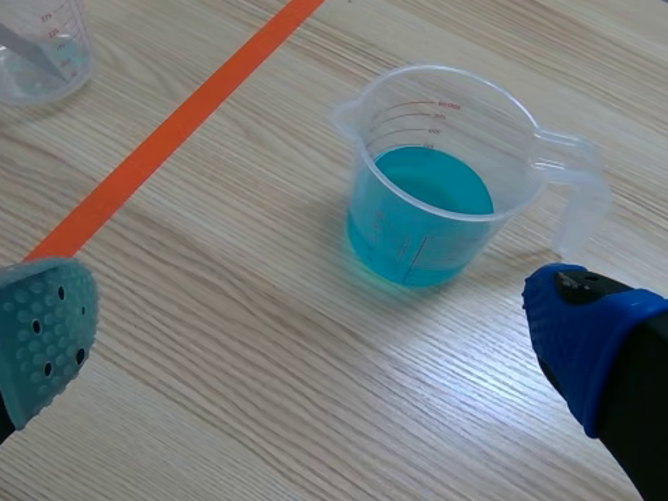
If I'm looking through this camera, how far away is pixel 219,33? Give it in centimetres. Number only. 38.5
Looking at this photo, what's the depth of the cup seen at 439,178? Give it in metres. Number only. 0.295
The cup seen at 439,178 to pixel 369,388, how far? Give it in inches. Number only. 4.7
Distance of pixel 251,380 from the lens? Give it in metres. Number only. 0.272
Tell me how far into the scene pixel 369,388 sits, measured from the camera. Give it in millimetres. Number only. 274
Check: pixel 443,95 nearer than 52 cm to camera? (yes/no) yes
